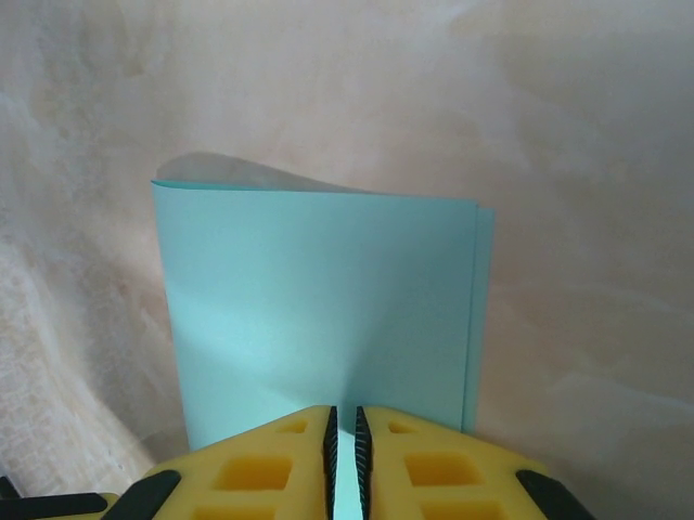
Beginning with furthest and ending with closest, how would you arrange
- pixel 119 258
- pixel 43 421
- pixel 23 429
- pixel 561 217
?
pixel 23 429
pixel 43 421
pixel 119 258
pixel 561 217

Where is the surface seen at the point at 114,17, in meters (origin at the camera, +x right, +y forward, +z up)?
(-0.064, 0.115, 0.068)

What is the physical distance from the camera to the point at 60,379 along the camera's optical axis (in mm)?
226

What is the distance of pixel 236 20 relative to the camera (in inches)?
3.47

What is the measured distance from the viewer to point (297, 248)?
0.300 ft

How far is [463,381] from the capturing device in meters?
0.076

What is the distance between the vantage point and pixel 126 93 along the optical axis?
0.121 metres

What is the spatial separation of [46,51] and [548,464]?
18.9 centimetres

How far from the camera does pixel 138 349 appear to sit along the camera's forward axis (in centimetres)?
15.7

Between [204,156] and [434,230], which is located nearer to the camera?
[434,230]

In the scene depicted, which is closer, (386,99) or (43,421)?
(386,99)

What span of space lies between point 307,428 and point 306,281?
0.099 ft

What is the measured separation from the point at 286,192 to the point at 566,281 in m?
0.055

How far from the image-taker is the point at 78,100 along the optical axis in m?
0.139

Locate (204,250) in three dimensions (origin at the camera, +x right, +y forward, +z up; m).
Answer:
(-0.037, 0.111, 0.004)

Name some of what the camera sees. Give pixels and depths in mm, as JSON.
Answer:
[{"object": "buckled sheet", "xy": [315, 294], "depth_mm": 92}]

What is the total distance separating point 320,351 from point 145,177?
76mm

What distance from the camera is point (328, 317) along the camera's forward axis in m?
0.091
